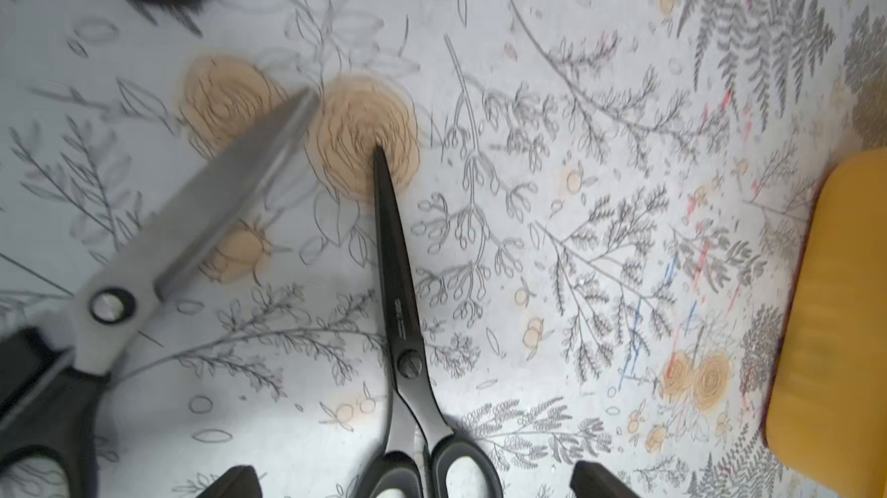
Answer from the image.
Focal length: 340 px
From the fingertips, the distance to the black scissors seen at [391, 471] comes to 1.6 in.
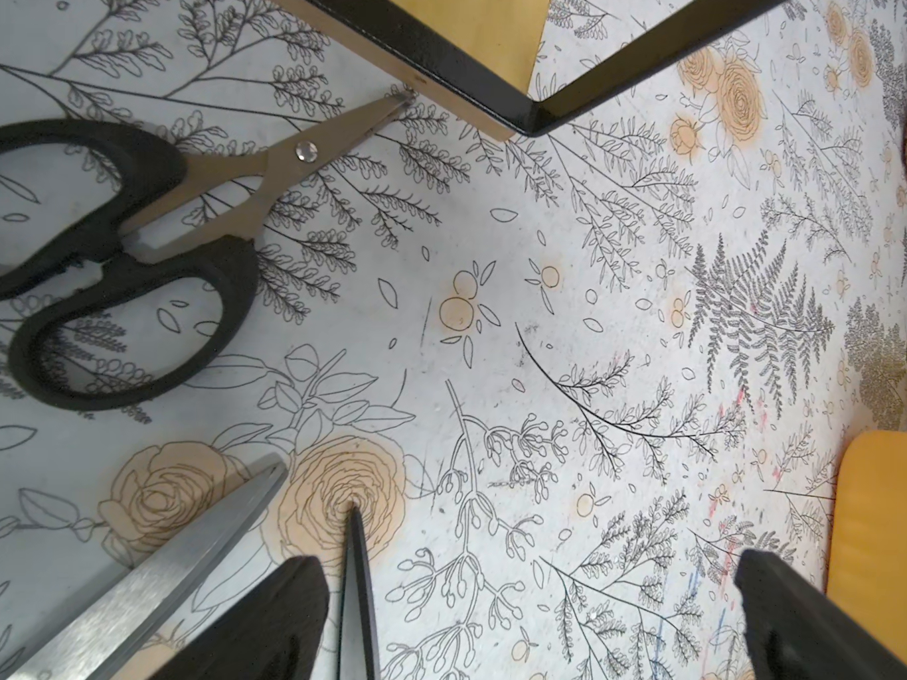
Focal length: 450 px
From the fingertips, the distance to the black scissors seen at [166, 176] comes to 4.7 in.
